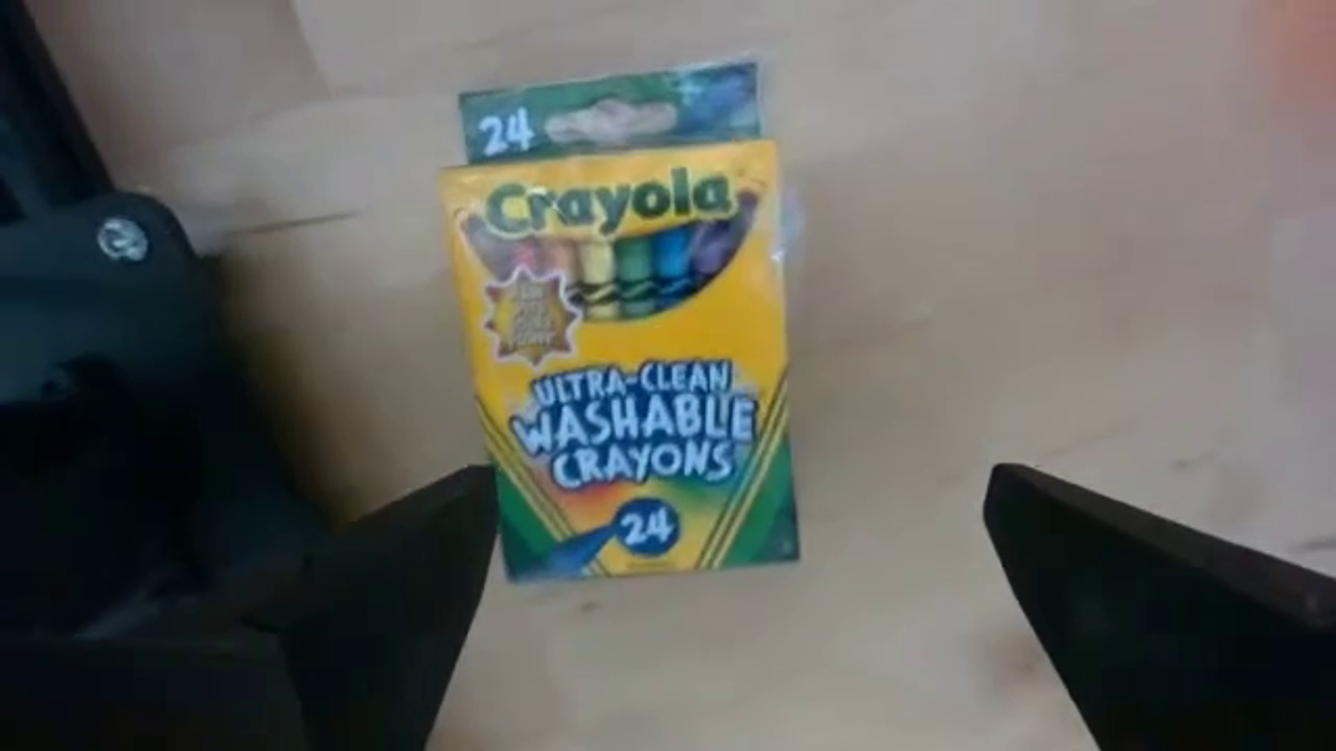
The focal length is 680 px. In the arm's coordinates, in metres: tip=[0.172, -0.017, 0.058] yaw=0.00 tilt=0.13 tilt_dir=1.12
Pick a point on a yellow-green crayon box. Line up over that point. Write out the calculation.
Yellow-green crayon box: at (623, 343)
Going straight down, the gripper lands at: (712, 431)
Gap right in the picture ≈ -0.019 m
Gap up in the picture ≈ 0.019 m
Picture right, in the arm's axes = (cos(yaw), sin(yaw)) = (cos(0.00), sin(0.00)) = (1.000, 0.000)
Picture up, in the arm's axes = (-sin(yaw), cos(yaw)) = (0.000, 1.000)
Move = gap right × picture right + gap up × picture up = -0.019 × (1.000, 0.000) + 0.019 × (0.000, 1.000) = (-0.019, 0.019) m
Target = tip + move = (0.172, -0.017) + (-0.019, 0.019) = (0.153, 0.002) m
Distance to move = √((-0.019)² + 0.019²) = 0.027 m
Already lined up (within 0.02 m)? 0.027 ≥ 0.02, so no
